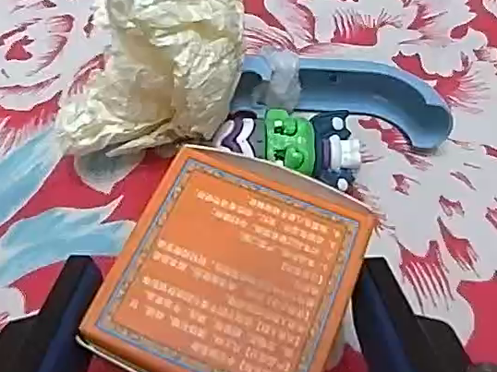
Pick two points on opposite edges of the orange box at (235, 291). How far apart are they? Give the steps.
Actual span ~ 4.3 cm
Edges: (126, 240), (335, 339)
Apparent span = sqrt((335 - 126)**2 + (339 - 240)**2) = 231 px
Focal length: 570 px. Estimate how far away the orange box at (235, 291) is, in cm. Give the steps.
Distance from the camera = focal length * actual span / apparent span = 570 * 4.3 / 231 = 10.6 cm
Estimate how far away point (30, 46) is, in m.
0.209
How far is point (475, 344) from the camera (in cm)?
14.2
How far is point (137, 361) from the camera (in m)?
0.093
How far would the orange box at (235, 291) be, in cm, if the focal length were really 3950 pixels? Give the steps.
Distance from the camera = focal length * actual span / apparent span = 3950 * 4.3 / 231 = 73.5 cm
